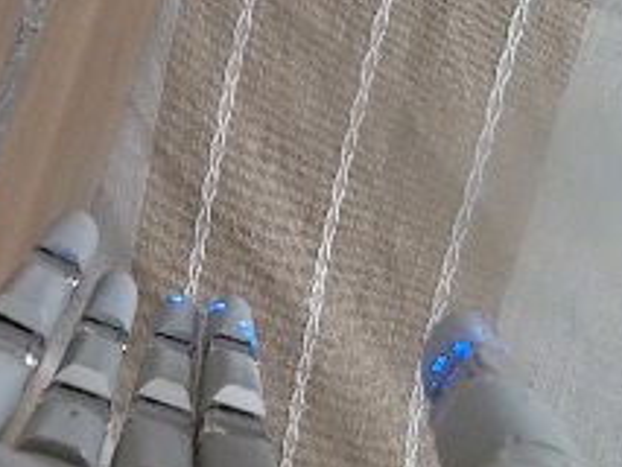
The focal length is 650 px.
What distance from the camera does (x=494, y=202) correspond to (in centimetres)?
56.9

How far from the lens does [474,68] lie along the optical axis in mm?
564

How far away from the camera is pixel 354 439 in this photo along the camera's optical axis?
0.557 meters

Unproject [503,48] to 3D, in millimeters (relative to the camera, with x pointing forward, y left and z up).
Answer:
(567, -146, 130)

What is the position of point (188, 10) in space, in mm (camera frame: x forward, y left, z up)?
(535, 101, 161)

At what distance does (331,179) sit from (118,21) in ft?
0.689

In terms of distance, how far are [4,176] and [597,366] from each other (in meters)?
0.492

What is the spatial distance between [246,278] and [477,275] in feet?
0.627

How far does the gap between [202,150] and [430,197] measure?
189 mm

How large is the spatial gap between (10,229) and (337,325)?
0.290 meters

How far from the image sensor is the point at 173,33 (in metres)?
0.533

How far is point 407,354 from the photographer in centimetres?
56.4

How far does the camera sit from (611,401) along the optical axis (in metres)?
0.584

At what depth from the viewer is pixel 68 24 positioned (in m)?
0.327

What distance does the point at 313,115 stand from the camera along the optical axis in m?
0.550

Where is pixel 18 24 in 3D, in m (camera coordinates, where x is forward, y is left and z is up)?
(0.266, 0.121, 0.079)

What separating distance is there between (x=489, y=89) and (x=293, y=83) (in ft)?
0.508

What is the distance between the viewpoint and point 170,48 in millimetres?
533
